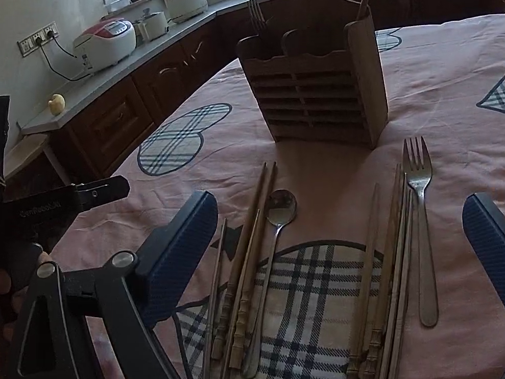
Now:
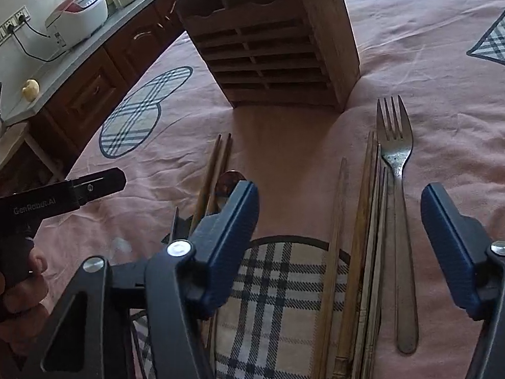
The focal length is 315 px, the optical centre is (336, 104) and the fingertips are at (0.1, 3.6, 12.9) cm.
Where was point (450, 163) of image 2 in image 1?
[462, 187]
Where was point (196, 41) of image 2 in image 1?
[252, 80]
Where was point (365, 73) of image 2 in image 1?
[392, 119]
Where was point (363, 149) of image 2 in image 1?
[392, 176]
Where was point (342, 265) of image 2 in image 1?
[377, 262]
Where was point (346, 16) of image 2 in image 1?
[380, 71]
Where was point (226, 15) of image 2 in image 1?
[284, 61]
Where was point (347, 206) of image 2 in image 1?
[380, 218]
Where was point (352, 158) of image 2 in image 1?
[384, 183]
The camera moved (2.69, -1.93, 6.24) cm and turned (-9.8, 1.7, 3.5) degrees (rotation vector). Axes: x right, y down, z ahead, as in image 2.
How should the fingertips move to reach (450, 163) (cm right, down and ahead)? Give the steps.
Same point in image 1: (462, 187)
Lens distortion: too large to triangulate
Estimated depth ≈ 21.1 cm
Right of the camera ≈ 8.1 cm
Down from the camera ≈ 4.3 cm
Offset = (right, down, depth) − fingertips = (8.1, 4.3, 21.1) − (0.1, 3.6, 12.9) = (8.0, 0.7, 8.2) cm
Would the fingertips close on that exact spot? no
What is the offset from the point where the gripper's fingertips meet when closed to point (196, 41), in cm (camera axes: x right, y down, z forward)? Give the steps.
Same point in image 1: (252, 80)
Lens distortion: too large to triangulate
Estimated depth ≈ 29.8 cm
Right of the camera ≈ -14.5 cm
Down from the camera ≈ -6.5 cm
Offset = (right, down, depth) − fingertips = (-14.5, -6.5, 29.8) − (0.1, 3.6, 12.9) = (-14.6, -10.1, 16.9) cm
Would the fingertips close on that exact spot? no
